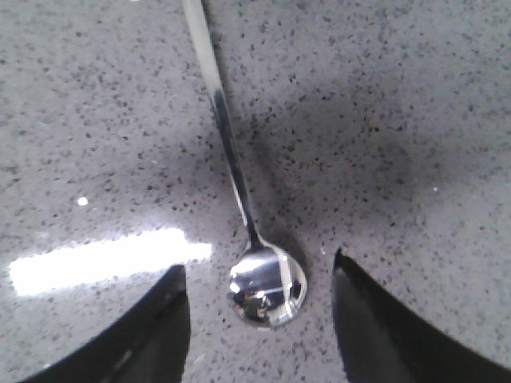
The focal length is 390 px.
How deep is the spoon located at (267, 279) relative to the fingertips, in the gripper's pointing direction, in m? About 0.061 meters.
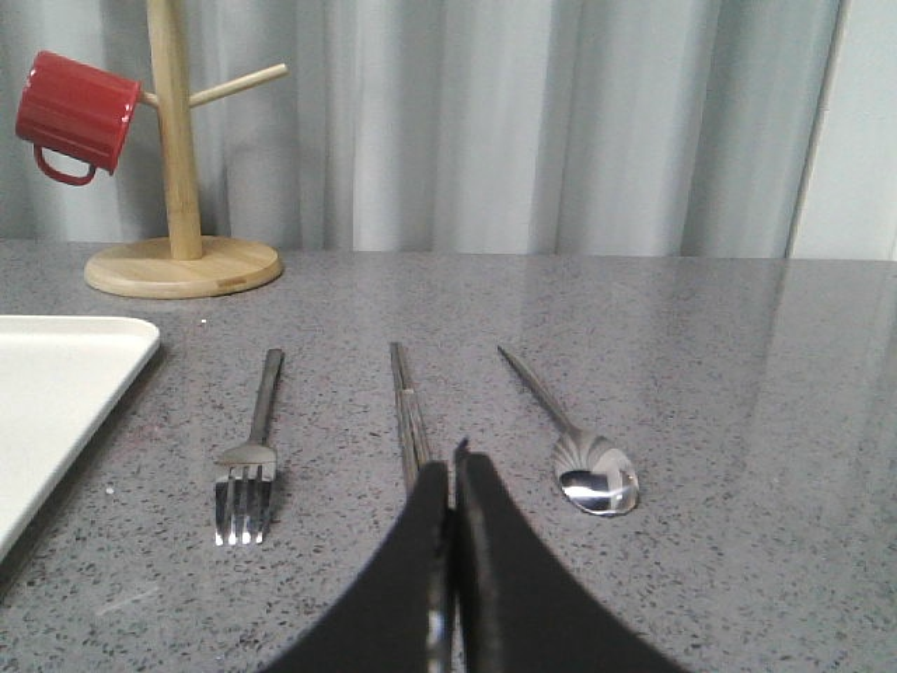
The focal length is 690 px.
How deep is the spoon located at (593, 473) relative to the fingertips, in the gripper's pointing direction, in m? About 0.167 meters.
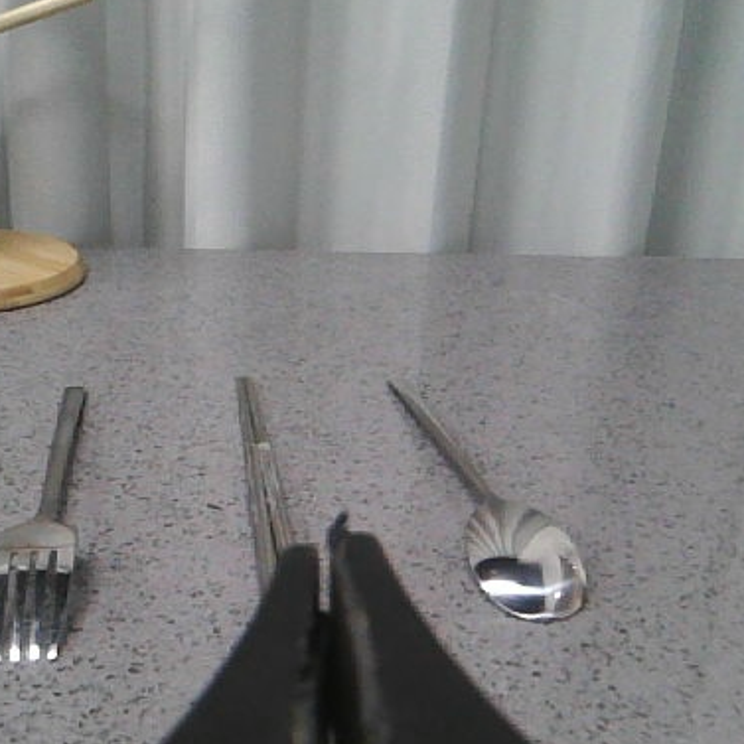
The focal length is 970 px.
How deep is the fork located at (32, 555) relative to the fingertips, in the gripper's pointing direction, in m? About 0.152 meters.
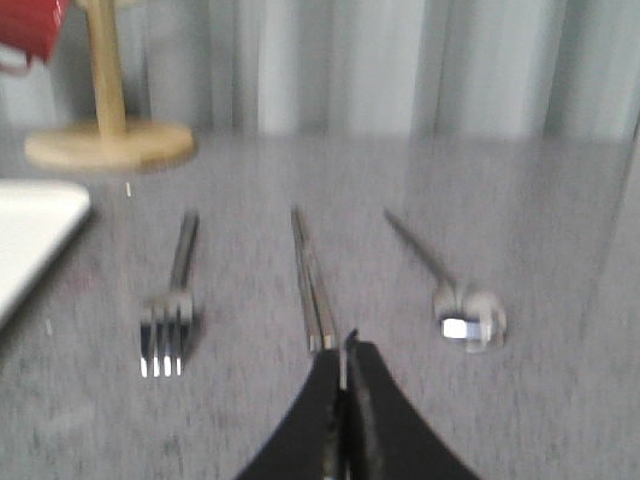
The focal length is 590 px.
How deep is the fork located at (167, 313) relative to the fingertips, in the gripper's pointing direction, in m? About 0.156 meters.
